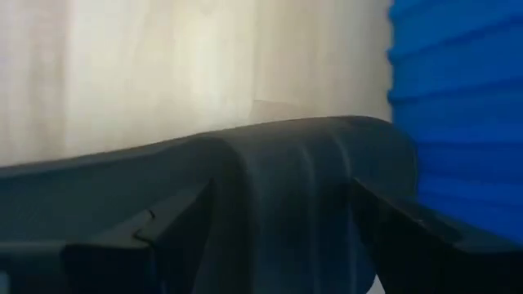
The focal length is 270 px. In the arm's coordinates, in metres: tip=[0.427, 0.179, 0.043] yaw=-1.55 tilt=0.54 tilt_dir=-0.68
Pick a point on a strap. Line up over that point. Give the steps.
Strap: pixel (310, 155)
Going straight down, the gripper lands at: (286, 190)
Error right in the picture ≈ 0.008 m
Error up in the picture ≈ 0.014 m
Picture right, in the arm's axes = (cos(yaw), sin(yaw)) = (cos(-1.55), sin(-1.55)) = (0.021, -1.000)
Picture up, in the arm's axes = (-sin(yaw), cos(yaw)) = (1.000, 0.021)
Move = error right × picture right + error up × picture up = 0.008 × (0.021, -1.000) + 0.014 × (1.000, 0.021) = (0.014, -0.008) m
Goal = tip + move = (0.427, 0.179) + (0.014, -0.008) = (0.441, 0.171) m
Length of the move = √(0.014² + (-0.008)²) = 0.016 m
Lined up to begin with (within 0.02 m)? 0.016 < 0.02, so yes
